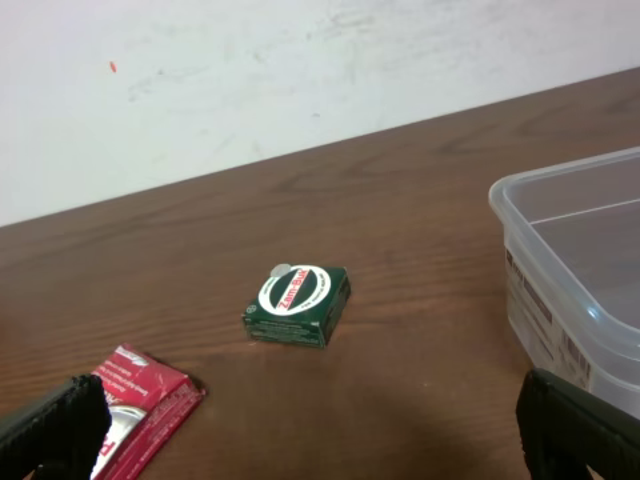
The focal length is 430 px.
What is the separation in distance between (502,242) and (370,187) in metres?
0.164

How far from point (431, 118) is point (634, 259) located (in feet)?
1.142

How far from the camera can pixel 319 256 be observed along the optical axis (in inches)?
15.79

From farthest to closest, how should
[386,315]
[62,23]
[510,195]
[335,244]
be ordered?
[62,23] → [335,244] → [386,315] → [510,195]

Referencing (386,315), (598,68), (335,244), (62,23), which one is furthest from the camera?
(598,68)

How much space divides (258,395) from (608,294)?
0.245 m

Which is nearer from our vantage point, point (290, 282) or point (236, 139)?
point (290, 282)

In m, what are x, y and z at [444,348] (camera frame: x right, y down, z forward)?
(0.082, 0.072, 0.291)

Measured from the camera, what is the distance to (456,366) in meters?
0.278

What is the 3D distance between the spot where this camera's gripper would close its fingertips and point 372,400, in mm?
190

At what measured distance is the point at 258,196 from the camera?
1.721 feet

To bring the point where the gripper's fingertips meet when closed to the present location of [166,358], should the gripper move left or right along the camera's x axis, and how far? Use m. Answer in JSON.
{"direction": "left", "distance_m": 0.117}

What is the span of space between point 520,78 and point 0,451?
2.136 feet

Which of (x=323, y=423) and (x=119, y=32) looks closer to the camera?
(x=323, y=423)

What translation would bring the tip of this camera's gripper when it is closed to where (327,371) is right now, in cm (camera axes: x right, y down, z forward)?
(1.0, 5.5, 20.0)

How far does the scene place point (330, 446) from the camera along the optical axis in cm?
25.1

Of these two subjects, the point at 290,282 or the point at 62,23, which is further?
the point at 62,23

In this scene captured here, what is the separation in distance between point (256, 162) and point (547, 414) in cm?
56.0

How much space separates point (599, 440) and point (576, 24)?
0.628 metres

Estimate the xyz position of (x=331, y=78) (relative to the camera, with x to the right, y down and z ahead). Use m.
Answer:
(0.014, -0.209, 0.558)

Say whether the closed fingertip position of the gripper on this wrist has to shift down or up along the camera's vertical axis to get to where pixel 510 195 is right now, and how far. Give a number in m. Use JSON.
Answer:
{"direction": "up", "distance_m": 0.060}

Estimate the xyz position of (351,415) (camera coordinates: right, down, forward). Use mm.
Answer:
(19, 107, 264)

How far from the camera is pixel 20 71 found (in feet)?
1.711

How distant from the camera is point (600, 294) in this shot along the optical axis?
0.298 meters

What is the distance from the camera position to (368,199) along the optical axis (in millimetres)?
464

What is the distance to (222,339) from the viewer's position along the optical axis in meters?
0.341

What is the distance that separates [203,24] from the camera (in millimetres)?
512
